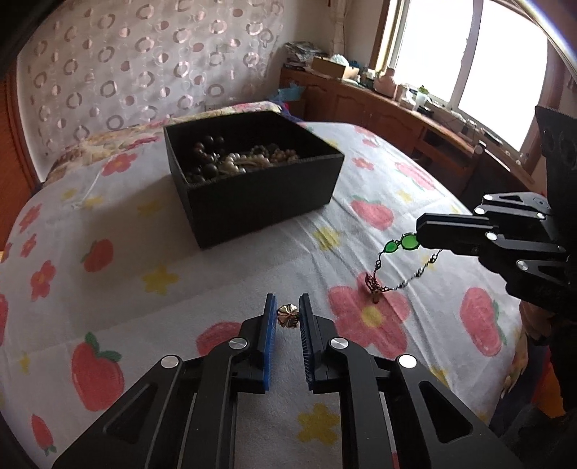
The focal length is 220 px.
1. How far would I have to move to get from the wooden cabinet at (397, 108) to the black open box at (252, 201) in a straight line (meters)?
Approximately 1.37 metres.
2. Find the depth of the surface at (115, 193). Answer in meters.
Approximately 0.18 metres.
3. please estimate depth for the wooden cabinet at (397, 108)
Answer in meters.
Approximately 1.03 metres.
4. As seen in the photo, which lies farther from the camera: the black open box at (252, 201) or the surface at (432, 92)?
The surface at (432, 92).
5. For my depth test, please say which of the surface at (311, 81) and the surface at (207, 184) is the farther object.
The surface at (311, 81).
6. The surface at (404, 125) farther than the surface at (432, 222) by (meters)?
Approximately 0.93 metres.
7. distance from camera to the surface at (380, 336) (meters)?
Approximately 0.13 metres.
